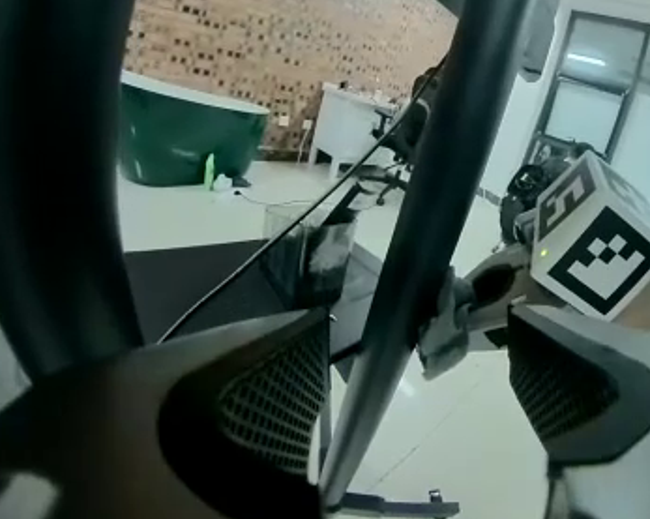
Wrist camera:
Input: Depth-wise, which is further back, point (261, 81) or point (203, 103)?
Output: Point (261, 81).
Input: So how far away from us is point (349, 287) in this picture (meters)?
Output: 0.37 m.
Input: Camera-wise, point (182, 237) or point (251, 167), which is closer?
Output: Point (182, 237).
Input: For this image, determine the depth of point (579, 34). Give it in meters.
Output: 1.65 m.
Input: Tell me how far into the scene point (285, 59) sits, measured from the camera. Give it in meters.
Output: 2.10 m.
